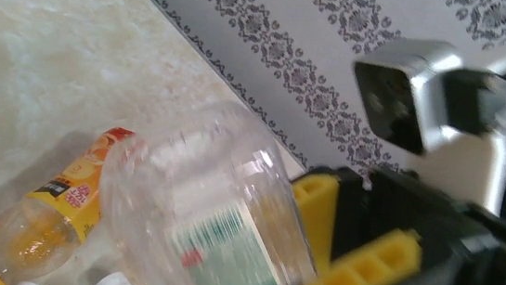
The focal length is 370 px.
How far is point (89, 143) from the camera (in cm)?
41.5
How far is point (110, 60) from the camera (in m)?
0.488
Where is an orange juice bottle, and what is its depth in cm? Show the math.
Position in the image: (36, 235)
Opposite edges: (30, 192), (75, 249)
Span in pixels = sqrt((75 - 30)^2 + (249 - 192)^2) = 73 px
Actual span: about 6.0 cm
Distance = focal length * actual span / span in pixels = 370 * 6.0 / 73 = 30.4 cm
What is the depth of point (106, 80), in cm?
46.9
